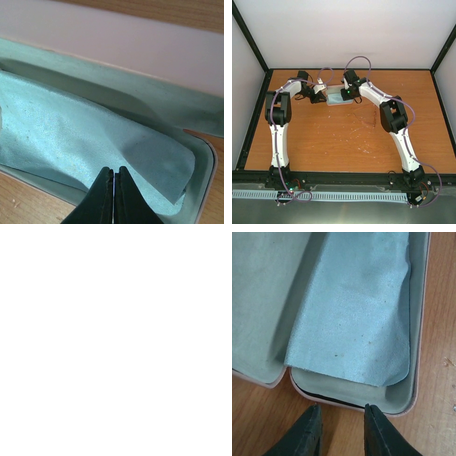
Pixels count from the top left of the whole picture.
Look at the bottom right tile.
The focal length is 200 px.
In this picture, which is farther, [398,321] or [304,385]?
[398,321]

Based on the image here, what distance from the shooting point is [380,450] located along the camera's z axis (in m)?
0.07

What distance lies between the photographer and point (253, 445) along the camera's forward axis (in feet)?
0.33

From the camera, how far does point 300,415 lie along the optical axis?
10.9cm

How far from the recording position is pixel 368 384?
11.6 centimetres

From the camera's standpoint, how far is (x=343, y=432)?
111mm

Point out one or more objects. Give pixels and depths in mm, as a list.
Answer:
- light blue cloth (352, 317): 119 mm

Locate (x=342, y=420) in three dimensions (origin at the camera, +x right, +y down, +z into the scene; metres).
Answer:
(-0.001, 0.043, 0.112)

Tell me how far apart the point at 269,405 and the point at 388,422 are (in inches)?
2.61

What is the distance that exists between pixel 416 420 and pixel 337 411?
0.05 meters

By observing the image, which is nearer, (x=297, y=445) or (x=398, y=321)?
(x=297, y=445)

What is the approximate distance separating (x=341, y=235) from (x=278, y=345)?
0.262ft

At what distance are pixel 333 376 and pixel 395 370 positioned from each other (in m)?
0.04

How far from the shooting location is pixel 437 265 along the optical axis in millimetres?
160

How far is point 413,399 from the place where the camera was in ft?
0.36

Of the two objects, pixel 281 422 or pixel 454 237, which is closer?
pixel 281 422

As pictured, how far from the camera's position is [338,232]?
0.409 ft

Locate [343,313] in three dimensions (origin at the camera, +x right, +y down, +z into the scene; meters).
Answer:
(0.000, -0.017, 0.116)
